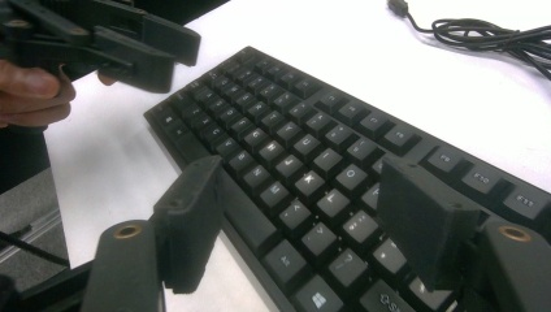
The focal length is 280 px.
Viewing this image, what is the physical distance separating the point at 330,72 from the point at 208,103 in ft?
0.380

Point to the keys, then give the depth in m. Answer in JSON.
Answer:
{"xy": [306, 176], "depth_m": 0.167}

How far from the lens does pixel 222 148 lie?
20.0 cm

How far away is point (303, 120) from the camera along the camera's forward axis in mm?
200

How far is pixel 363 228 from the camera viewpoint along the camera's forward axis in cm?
13.9

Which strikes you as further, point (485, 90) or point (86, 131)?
point (86, 131)

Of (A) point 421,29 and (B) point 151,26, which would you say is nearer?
(B) point 151,26

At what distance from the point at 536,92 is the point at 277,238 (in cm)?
20.5

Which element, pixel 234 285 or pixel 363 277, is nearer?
pixel 363 277

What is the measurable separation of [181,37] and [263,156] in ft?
0.341

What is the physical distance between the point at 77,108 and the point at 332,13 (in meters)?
0.323

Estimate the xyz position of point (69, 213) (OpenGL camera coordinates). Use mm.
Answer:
(-163, -45, -223)

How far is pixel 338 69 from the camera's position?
0.863ft

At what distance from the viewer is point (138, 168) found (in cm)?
23.8

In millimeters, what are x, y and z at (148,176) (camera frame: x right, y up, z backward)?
(-103, -16, -229)

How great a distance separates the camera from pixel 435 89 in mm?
218

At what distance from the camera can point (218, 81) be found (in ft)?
0.852

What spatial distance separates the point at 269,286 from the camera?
0.455 feet
